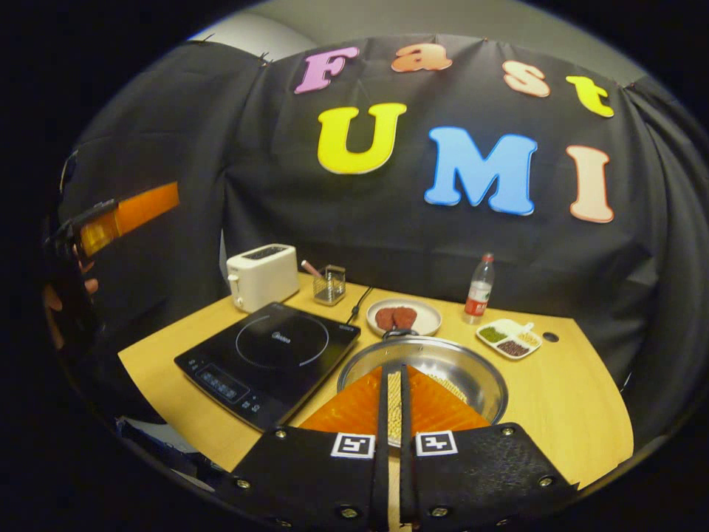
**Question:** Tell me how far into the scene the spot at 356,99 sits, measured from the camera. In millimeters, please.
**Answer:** 681 mm

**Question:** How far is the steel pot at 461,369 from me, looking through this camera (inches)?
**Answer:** 14.9 in

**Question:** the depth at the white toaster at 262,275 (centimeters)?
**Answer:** 62.9 cm

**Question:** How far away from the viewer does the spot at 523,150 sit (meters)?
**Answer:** 0.511 m

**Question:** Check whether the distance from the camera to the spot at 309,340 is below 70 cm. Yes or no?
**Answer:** yes

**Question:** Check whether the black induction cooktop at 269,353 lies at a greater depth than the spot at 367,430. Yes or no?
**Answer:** yes

